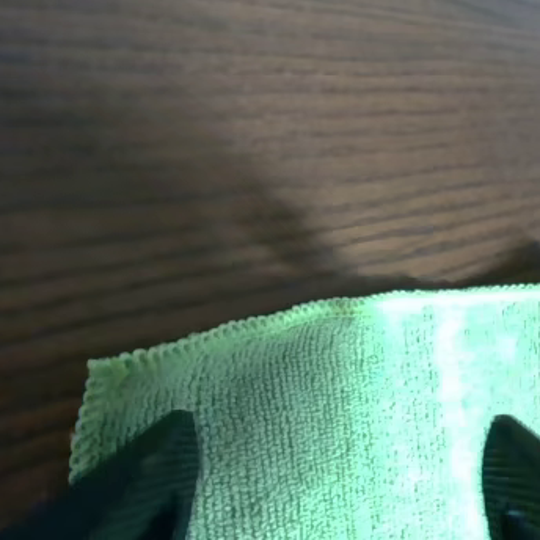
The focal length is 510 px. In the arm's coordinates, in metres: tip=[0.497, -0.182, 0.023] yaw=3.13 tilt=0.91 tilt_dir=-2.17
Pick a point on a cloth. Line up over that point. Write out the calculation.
Cloth: pixel (344, 393)
Spot straight below the gripper: (269, 430)
Error right in the image: about 0.020 m
Error up in the image: about 0.008 m
Image right, in the arm's axes = (cos(yaw), sin(yaw)) = (cos(3.13), sin(3.13)) = (-1.000, 0.012)
Image up, in the arm's axes = (-sin(yaw), cos(yaw)) = (-0.012, -1.000)
Move = error right * image right + error up * image up = 0.020 * (-1.000, 0.012) + 0.008 * (-0.012, -1.000) = (-0.020, -0.008) m
Target = tip + move = (0.497, -0.182) + (-0.020, -0.008) = (0.477, -0.190) m
Distance to move = sqrt((-0.020)^2 + (-0.008)^2) = 0.022 m
Lined up to begin with (within 0.02 m)? 0.022 >= 0.02, so no
